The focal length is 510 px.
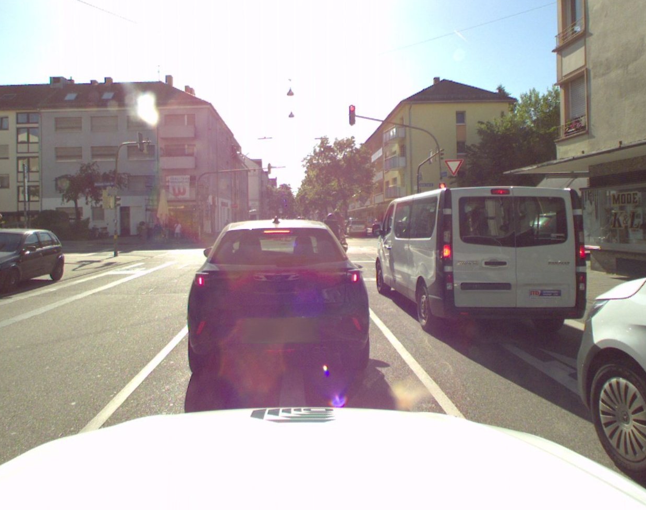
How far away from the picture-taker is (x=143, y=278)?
1354 centimetres

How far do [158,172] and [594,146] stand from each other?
39290 mm

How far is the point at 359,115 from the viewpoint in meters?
22.4

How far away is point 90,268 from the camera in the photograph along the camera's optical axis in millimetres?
16999

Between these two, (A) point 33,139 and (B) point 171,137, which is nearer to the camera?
(B) point 171,137

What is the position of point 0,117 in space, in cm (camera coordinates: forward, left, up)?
(4465, 3053, 1281)

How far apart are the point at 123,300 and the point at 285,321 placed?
6.38 meters

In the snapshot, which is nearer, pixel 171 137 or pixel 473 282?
pixel 473 282

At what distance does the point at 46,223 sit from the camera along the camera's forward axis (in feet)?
128

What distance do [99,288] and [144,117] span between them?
3823 centimetres

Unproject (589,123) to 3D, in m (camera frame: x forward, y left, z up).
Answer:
(14.24, -7.22, 3.60)

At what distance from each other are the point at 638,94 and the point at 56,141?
46.6 metres

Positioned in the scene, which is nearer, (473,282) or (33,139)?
(473,282)

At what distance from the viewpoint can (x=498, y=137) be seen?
131ft

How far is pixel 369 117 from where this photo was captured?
2252 cm

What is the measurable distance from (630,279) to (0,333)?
7520 millimetres

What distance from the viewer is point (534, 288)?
655cm

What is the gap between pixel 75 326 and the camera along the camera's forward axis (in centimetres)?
742

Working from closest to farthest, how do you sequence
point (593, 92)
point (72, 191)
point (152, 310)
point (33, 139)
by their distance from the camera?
point (152, 310) < point (593, 92) < point (72, 191) < point (33, 139)

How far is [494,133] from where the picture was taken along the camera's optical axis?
4298cm

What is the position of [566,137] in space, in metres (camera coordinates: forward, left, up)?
(15.40, -7.15, 3.49)

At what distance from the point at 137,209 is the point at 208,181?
282 inches

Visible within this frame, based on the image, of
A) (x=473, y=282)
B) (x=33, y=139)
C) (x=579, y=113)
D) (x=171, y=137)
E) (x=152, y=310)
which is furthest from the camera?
(x=33, y=139)
